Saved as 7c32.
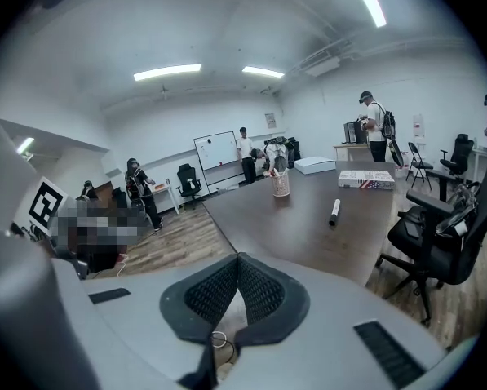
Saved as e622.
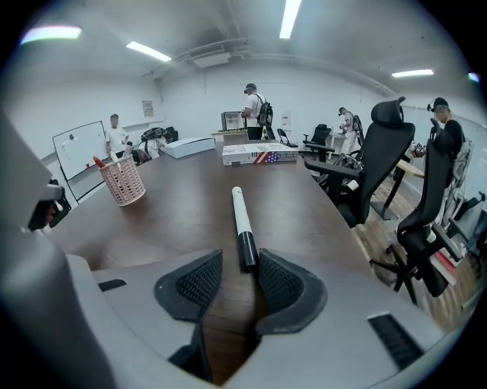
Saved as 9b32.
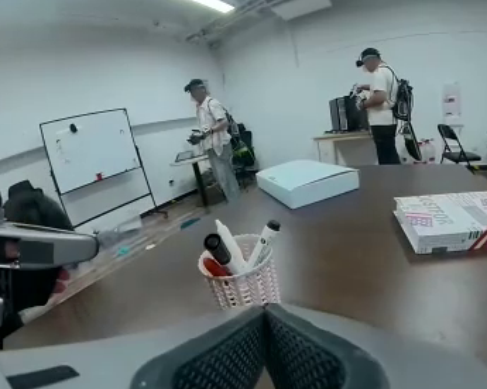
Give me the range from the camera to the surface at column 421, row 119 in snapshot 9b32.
Depth: 257 centimetres.
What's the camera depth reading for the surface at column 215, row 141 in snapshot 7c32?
The surface at column 215, row 141 in snapshot 7c32 sits about 338 centimetres away.
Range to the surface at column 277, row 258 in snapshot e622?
It's about 8 centimetres away.
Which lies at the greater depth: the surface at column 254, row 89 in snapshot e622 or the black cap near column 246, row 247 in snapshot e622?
The surface at column 254, row 89 in snapshot e622 is further.
